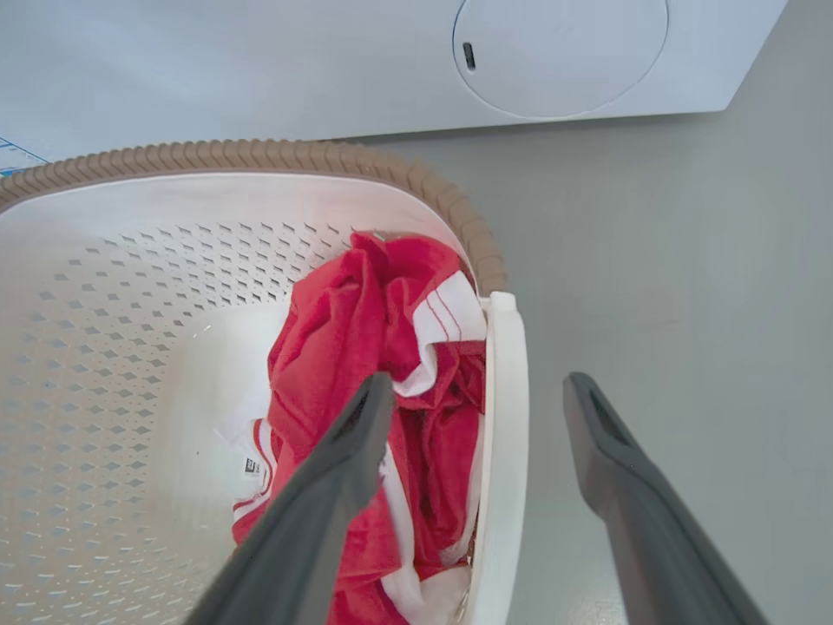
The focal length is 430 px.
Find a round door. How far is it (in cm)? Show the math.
Location: (562, 53)
Endpoints: (457, 59), (656, 59)
Size in pixels = 656 - 457 = 199 px
True size ~ 9.9 cm
Distance from the camera = focal length * true size / size in pixels = 430 * 9.9 / 199 = 21.4 cm
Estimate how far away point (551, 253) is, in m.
0.282
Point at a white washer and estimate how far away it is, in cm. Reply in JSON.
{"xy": [306, 61], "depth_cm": 22.6}
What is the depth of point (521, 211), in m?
0.290
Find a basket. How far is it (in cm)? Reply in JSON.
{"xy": [132, 260], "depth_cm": 25.0}
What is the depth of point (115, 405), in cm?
27.8
